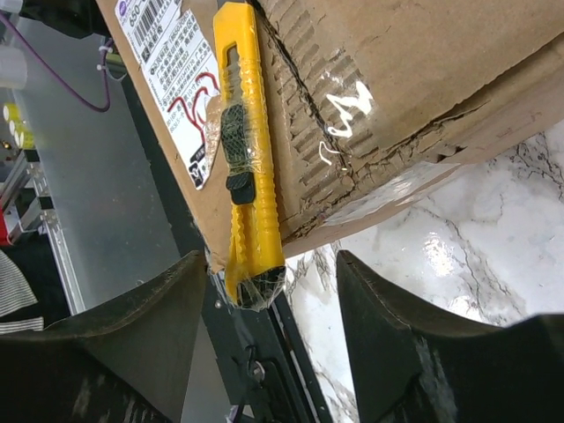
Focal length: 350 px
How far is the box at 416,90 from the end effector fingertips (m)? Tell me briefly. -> 0.086 metres in a straight line.
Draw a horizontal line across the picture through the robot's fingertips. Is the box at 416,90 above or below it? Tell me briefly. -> The box at 416,90 appears above the robot's fingertips in the picture.
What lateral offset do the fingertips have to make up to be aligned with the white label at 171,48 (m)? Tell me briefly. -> Best guess: 0.052 metres left.
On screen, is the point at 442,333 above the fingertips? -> No.
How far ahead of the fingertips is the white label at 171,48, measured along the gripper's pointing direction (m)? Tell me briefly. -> Roughly 0.099 metres ahead of the tips.
